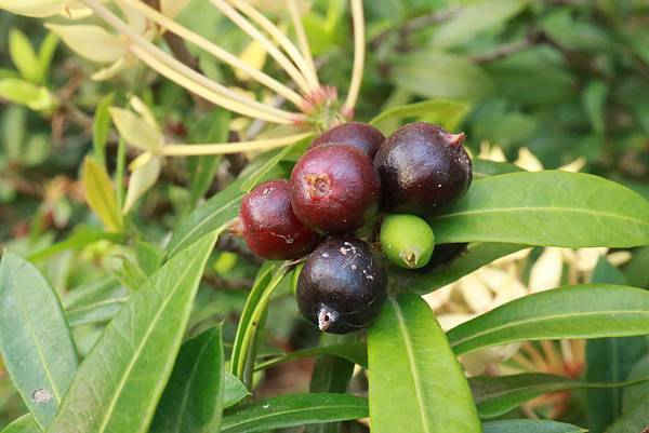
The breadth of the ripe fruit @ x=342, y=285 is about 0.010 m.
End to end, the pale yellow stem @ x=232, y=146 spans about 0.020 m.
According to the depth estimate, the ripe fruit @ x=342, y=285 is 0.117 m from the camera.
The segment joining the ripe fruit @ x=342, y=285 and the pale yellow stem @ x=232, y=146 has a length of 0.039 m.
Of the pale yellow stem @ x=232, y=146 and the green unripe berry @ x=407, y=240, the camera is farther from the pale yellow stem.
